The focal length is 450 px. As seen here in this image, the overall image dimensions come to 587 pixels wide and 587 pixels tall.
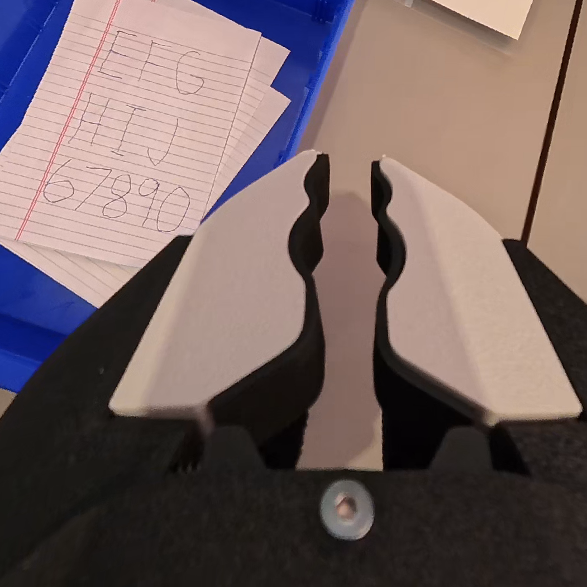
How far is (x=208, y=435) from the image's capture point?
6.9 cm

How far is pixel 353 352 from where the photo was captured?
0.998 ft

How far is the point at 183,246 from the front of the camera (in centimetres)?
9.5

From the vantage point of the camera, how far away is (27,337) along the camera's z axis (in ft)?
0.916

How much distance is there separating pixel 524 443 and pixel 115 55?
1.090ft

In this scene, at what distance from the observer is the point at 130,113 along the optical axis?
11.62 inches

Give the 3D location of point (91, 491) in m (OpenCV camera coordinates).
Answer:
(-0.023, 0.022, 0.063)

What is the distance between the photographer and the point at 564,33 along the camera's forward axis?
298 mm

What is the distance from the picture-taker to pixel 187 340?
0.077 metres

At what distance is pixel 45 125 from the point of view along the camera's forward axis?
0.295 metres

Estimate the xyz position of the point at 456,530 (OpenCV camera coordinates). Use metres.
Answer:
(0.018, 0.024, 0.052)

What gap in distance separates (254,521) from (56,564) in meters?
0.019

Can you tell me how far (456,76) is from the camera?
11.77 inches

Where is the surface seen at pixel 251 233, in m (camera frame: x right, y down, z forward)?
(-0.008, -0.014, 0.095)
